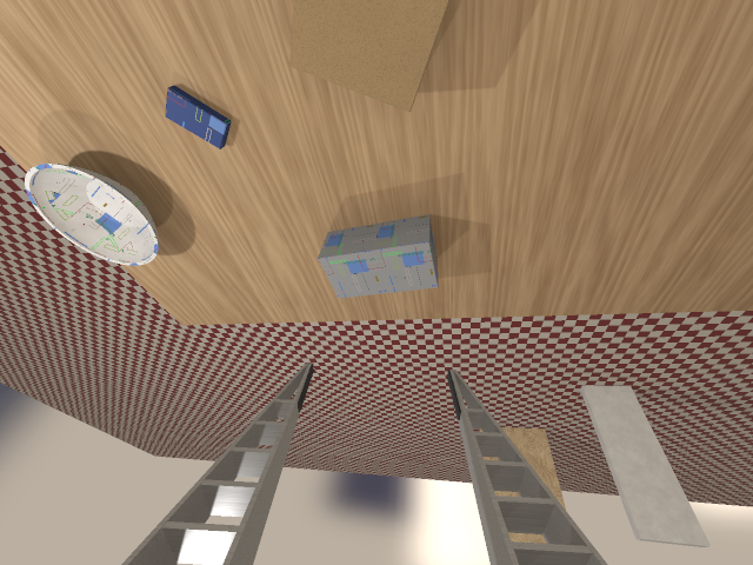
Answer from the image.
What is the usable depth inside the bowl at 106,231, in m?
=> 0.035
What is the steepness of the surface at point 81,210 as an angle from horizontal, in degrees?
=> 44
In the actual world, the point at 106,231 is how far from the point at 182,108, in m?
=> 0.231
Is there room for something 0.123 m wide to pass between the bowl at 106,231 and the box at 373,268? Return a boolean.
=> true
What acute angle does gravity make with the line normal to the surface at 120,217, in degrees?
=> 0
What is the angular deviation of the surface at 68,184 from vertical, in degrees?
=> 46
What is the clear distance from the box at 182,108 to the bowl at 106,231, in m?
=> 0.100
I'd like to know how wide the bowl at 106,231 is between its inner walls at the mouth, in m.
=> 0.128
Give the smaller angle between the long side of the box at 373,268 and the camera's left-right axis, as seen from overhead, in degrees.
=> 16
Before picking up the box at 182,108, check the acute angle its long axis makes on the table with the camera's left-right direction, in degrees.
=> 33
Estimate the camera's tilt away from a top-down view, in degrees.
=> 45
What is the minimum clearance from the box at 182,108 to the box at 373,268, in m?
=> 0.138
